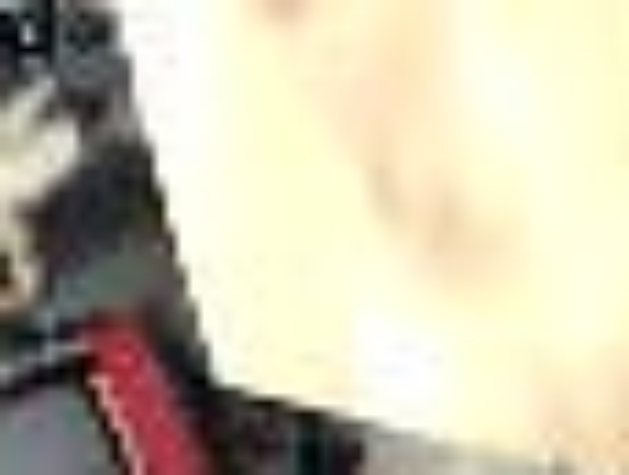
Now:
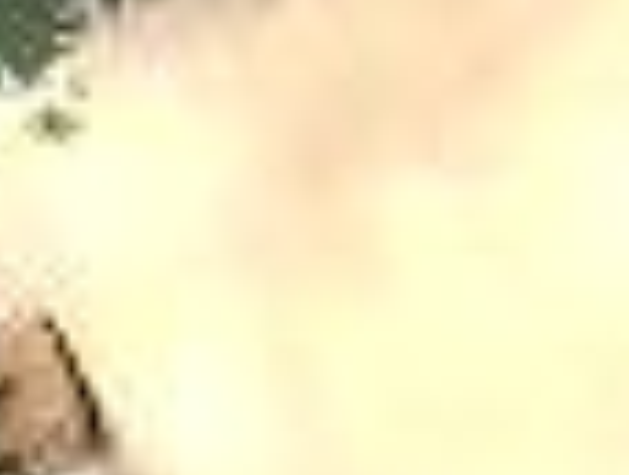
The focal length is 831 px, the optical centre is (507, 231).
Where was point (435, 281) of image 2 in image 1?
out of view
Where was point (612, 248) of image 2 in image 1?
out of view
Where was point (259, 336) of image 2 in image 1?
out of view
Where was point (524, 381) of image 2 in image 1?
out of view
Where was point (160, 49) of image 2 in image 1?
out of view
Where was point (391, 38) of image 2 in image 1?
out of view
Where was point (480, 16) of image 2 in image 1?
out of view
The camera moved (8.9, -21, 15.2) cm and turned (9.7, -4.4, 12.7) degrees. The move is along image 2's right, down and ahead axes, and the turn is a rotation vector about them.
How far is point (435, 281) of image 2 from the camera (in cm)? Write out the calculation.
In image 1: out of view, so can't triangulate
Depth by eye ≈ 18.3 cm
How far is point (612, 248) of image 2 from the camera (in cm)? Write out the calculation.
In image 1: out of view, so can't triangulate
Depth by eye ≈ 14.5 cm
